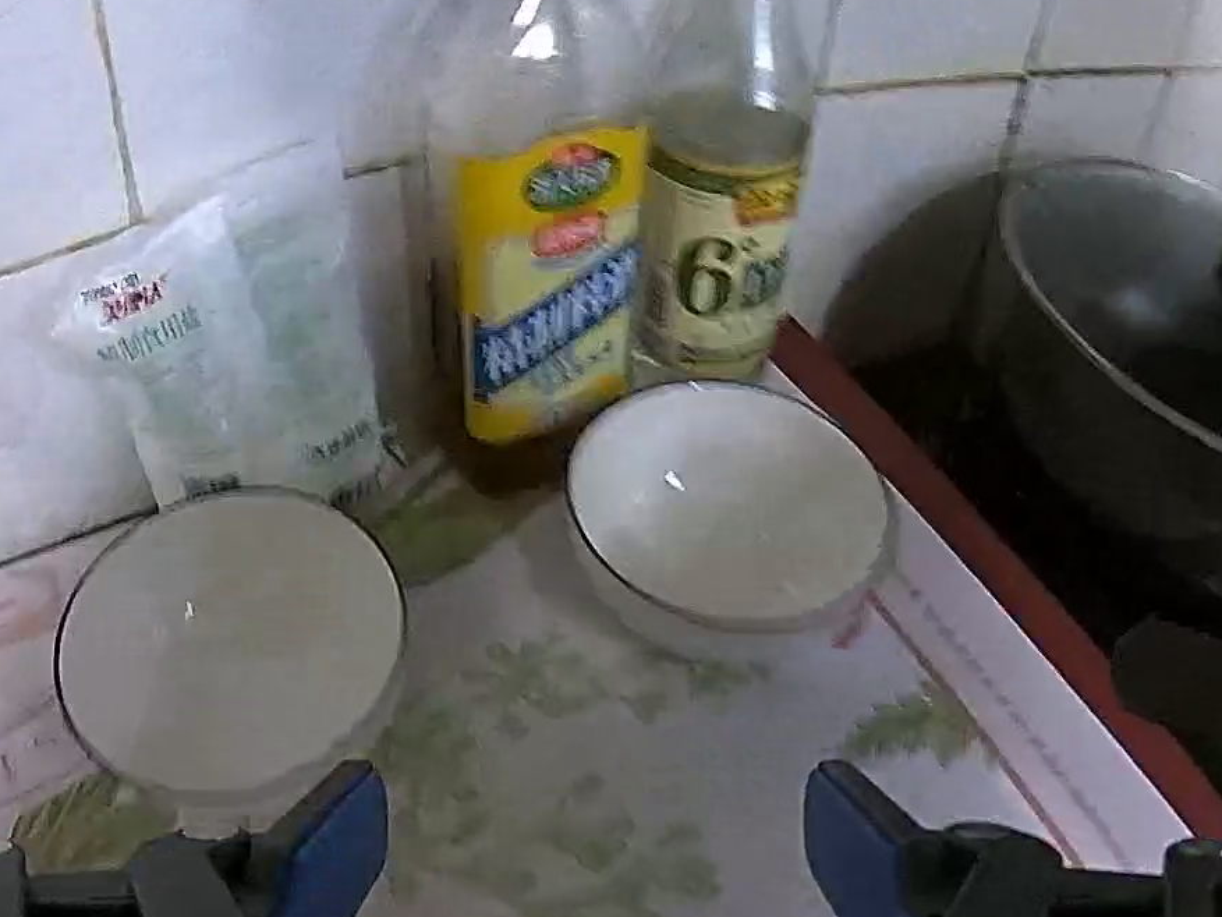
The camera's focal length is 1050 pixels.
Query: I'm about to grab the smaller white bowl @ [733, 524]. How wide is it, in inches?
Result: Around 4.5 inches, I'd say.
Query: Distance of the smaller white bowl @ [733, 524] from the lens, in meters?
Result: Roughly 0.404 meters from the viewpoint.
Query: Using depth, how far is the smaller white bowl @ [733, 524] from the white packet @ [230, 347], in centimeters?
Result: Close to 19.9 centimeters.
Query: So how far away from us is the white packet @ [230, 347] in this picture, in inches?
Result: The camera is 13.8 inches from the white packet @ [230, 347].
